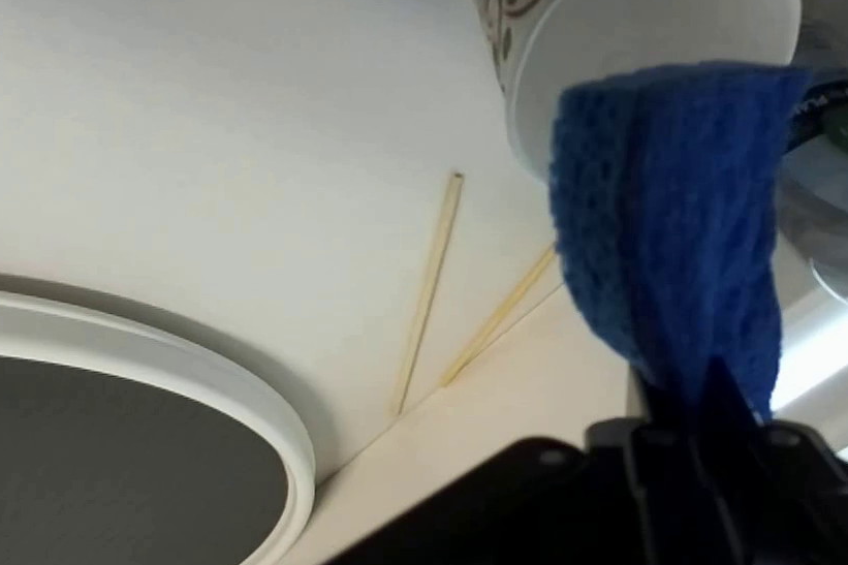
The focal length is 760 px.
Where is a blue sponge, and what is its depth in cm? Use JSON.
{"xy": [671, 131], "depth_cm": 13.3}
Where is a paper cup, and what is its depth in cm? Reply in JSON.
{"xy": [594, 16], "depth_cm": 18.6}
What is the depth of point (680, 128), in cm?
13.4
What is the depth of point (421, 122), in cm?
33.8
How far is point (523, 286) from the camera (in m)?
0.457
